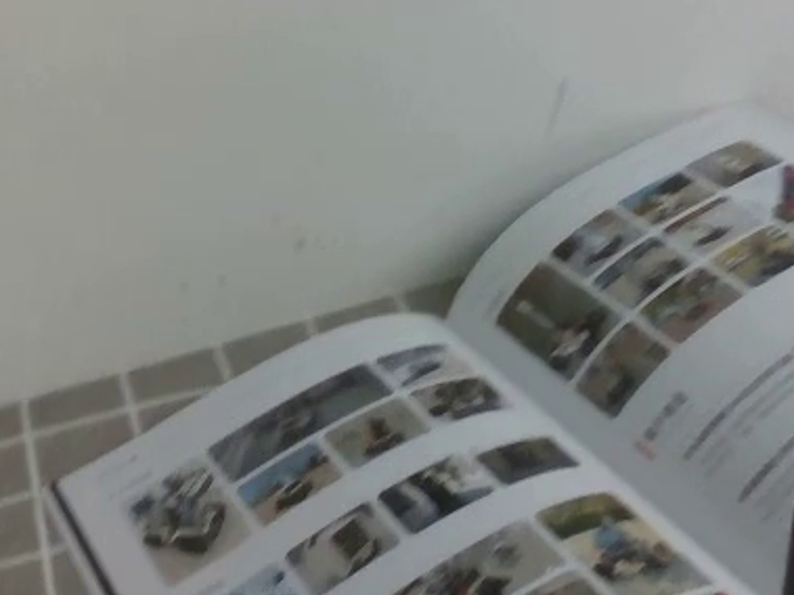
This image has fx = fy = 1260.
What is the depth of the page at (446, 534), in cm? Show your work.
True size ≈ 25.6 cm
Edge pixels: (68, 534), (681, 534)
Apparent size = 681 - 68 = 613 px
Depth = focal length × true size / apparent size = 1260 × 25.6 / 613 = 52.6 cm
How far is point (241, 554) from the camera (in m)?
0.514
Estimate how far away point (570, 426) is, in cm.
57.2
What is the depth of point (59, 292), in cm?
59.3
